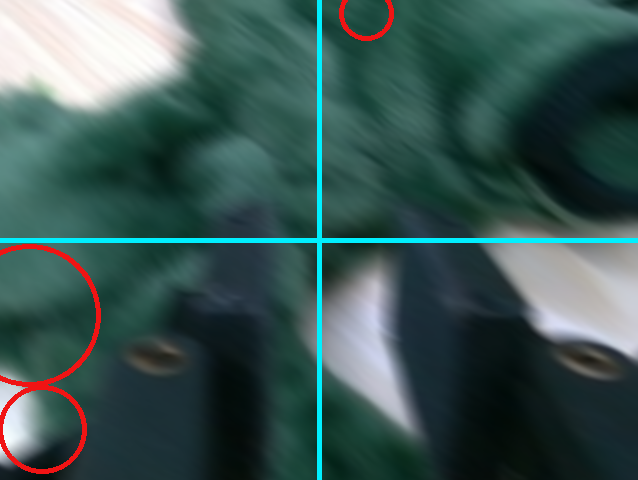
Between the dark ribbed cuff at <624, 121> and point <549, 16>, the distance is 3.1 cm.
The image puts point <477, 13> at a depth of 15.9 cm.
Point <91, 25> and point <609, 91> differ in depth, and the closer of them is point <609, 91>.
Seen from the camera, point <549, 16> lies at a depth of 15.2 cm.
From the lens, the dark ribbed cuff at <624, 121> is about 15.8 cm away.
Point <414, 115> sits 16.7 cm from the camera.
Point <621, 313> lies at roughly 17.3 cm from the camera.
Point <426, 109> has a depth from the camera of 16.7 cm.
